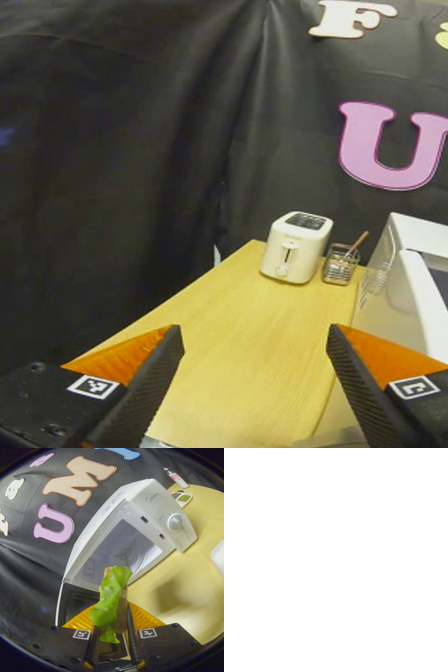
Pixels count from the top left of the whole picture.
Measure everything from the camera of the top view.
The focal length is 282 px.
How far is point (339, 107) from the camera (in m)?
0.709
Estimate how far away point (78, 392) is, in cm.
5.9
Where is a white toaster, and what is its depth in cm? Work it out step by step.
Pixel: (296, 247)
Endpoints: (267, 239), (321, 255)
Apparent size = √((321 − 267)² + (255 − 239)²) = 56 px
Physical size ≈ 12.8 cm
Distance from the camera = focal length × physical size / apparent size = 282 × 12.8 / 56 = 64.5 cm
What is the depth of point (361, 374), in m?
0.093
